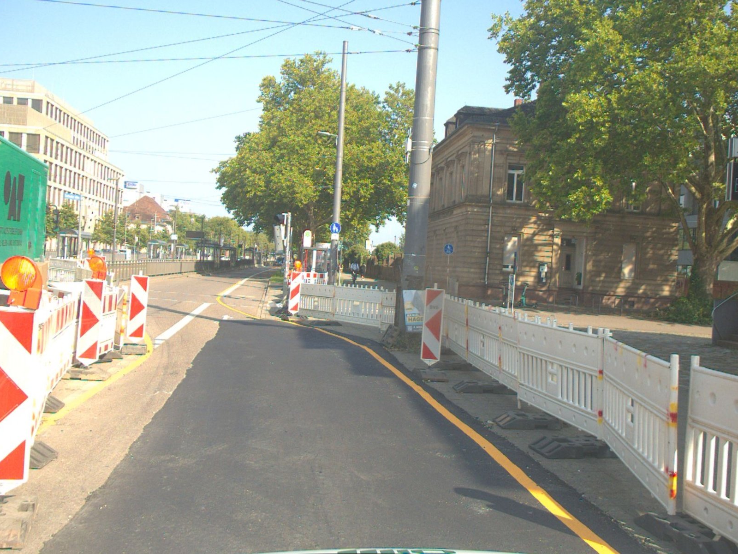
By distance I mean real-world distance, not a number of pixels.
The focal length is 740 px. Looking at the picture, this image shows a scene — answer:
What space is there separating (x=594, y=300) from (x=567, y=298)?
5.67ft

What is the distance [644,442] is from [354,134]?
57.3 m

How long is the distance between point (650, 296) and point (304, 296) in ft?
97.2

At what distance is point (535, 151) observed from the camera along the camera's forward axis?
39964mm

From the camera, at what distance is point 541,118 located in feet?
130

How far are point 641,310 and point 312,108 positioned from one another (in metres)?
30.4

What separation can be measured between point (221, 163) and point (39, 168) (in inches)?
1824

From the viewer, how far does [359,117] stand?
62.0m

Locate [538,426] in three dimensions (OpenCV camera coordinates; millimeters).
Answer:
(1793, 1506, 7915)

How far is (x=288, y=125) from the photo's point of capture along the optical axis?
59313 mm

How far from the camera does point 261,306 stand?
25.4 metres

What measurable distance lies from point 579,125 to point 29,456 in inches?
1274

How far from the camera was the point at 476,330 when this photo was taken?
1191 cm

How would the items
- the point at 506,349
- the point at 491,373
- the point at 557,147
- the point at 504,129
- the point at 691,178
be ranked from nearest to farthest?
the point at 506,349, the point at 491,373, the point at 557,147, the point at 691,178, the point at 504,129

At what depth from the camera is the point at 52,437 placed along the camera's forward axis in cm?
480

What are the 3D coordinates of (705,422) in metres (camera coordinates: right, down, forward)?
(1.89, 0.78, 4.22)

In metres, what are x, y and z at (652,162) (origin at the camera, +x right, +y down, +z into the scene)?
(12.41, -4.77, 32.75)

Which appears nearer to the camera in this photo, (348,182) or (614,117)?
(614,117)

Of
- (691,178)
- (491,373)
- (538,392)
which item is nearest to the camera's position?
(538,392)

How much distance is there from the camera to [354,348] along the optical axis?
13.4m

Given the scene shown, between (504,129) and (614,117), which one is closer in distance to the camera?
(614,117)

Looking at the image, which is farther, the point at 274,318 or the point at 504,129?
the point at 504,129

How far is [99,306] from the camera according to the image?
10.0m
